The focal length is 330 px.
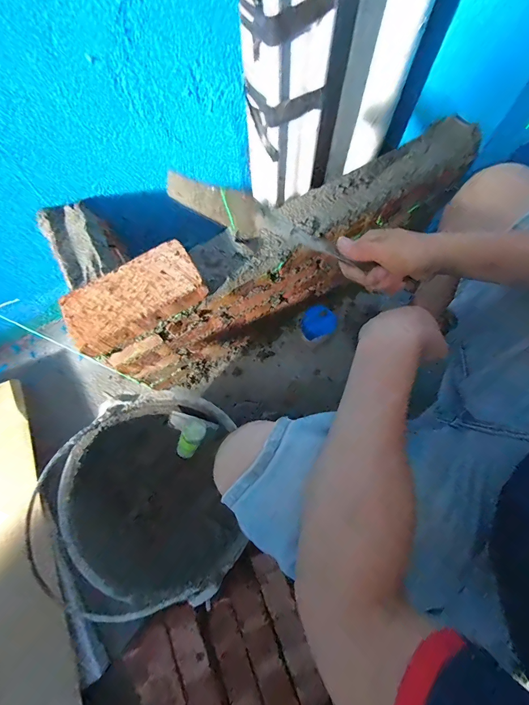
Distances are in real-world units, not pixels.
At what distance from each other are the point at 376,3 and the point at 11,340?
1010mm

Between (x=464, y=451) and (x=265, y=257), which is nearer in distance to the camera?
(x=464, y=451)

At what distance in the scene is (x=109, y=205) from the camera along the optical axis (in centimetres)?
60.4

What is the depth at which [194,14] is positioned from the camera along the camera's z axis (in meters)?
0.468

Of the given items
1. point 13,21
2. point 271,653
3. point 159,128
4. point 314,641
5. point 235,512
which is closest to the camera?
point 314,641

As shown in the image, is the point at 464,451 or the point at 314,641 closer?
the point at 314,641

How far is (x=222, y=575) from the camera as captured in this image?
1.567 ft

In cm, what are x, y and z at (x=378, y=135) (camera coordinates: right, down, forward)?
(23.2, -44.3, 66.5)

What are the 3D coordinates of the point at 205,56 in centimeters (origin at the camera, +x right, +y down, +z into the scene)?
(-9.5, -47.3, 52.2)

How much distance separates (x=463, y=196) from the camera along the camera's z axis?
49.3 centimetres

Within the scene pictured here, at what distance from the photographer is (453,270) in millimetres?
408

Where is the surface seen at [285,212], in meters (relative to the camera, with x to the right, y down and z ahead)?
(0.038, -0.249, 0.581)

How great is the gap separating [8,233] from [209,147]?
1.368ft

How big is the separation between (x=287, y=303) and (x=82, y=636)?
2.502 ft

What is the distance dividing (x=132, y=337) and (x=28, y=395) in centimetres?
51.4

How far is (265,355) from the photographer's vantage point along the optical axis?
83.5 centimetres

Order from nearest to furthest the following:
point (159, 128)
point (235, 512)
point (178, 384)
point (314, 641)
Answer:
point (314, 641)
point (235, 512)
point (159, 128)
point (178, 384)

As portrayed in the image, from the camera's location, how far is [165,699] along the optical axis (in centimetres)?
48.5

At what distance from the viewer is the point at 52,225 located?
60.4 centimetres

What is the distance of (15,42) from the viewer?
400mm

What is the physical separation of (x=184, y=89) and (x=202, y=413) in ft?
1.820

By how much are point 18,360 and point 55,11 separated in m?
0.749
